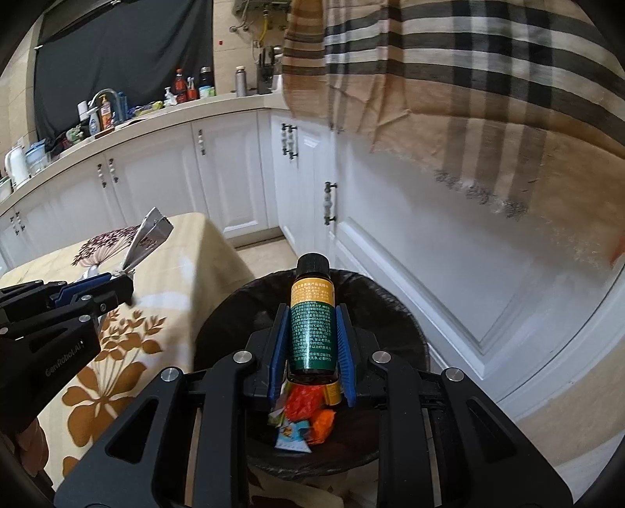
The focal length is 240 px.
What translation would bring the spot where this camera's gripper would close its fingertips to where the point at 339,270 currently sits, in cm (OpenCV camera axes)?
(3.6, -1.0, 21.7)

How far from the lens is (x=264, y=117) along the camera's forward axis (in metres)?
0.936

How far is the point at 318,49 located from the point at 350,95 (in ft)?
0.594

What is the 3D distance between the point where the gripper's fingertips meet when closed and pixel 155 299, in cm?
17.9

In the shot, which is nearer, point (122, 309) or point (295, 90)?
point (122, 309)

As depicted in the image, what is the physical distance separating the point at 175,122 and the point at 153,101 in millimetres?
684

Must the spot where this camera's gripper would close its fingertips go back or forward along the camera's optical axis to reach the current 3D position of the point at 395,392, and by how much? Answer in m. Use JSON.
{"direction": "back", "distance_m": 0.069}

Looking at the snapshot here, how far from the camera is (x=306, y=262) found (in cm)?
13.4

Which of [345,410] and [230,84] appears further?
[230,84]

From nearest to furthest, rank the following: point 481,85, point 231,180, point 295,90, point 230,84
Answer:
1. point 481,85
2. point 295,90
3. point 231,180
4. point 230,84

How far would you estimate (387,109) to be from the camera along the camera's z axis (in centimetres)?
24.9

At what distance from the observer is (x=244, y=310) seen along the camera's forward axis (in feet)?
1.041

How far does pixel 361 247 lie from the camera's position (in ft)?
1.754

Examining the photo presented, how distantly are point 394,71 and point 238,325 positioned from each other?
1.254 feet

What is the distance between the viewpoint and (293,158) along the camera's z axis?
783 mm

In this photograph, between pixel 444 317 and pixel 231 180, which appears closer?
pixel 444 317

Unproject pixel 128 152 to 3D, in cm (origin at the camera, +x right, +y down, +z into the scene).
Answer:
(-80.2, -43.0, 74.4)

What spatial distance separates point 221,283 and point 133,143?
88.6 cm

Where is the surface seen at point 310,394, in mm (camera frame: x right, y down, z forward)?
(-5, 186, 275)

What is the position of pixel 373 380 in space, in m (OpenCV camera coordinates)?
(0.020, 0.043, 0.070)

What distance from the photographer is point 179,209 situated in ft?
3.318

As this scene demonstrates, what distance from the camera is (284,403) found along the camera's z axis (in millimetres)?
277

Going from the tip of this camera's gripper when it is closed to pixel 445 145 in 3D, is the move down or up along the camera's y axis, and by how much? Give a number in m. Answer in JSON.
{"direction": "up", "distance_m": 0.145}

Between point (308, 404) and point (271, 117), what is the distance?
1048 mm

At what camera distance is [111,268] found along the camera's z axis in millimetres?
242

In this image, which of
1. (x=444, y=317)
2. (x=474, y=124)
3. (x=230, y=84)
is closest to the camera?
(x=474, y=124)
